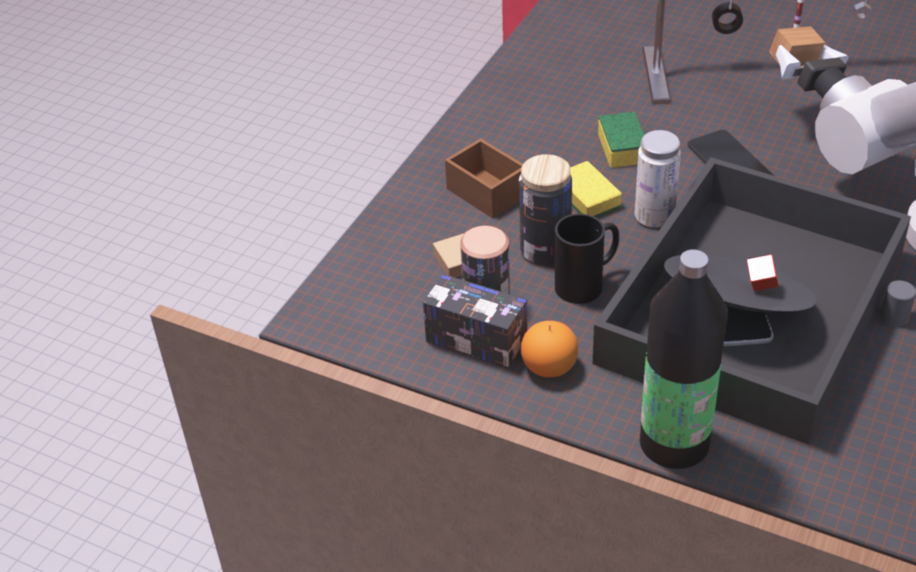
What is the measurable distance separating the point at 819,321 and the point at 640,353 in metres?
0.280

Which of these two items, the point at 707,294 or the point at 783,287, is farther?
the point at 783,287

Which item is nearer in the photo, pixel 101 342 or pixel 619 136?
pixel 619 136

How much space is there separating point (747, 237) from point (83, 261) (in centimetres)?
191.1

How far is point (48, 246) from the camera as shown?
10.910ft

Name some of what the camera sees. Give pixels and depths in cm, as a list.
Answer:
- plate (742,290): 180.1 cm
- can (486,258): 175.4 cm

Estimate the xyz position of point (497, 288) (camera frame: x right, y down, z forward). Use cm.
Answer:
(5.3, 0.3, 179.6)

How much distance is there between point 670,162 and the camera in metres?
1.877

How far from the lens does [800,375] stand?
1.731 meters

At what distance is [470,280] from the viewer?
1.791m

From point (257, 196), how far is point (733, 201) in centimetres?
174.0

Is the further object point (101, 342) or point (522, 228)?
point (101, 342)

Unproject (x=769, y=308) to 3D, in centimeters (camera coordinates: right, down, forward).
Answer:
(41.1, 3.0, 173.4)

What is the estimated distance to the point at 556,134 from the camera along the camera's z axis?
2143 mm

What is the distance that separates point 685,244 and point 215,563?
1.216m

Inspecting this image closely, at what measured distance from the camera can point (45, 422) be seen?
288.9cm

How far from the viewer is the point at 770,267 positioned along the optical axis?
70.00 inches

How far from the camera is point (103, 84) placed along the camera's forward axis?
385.2cm
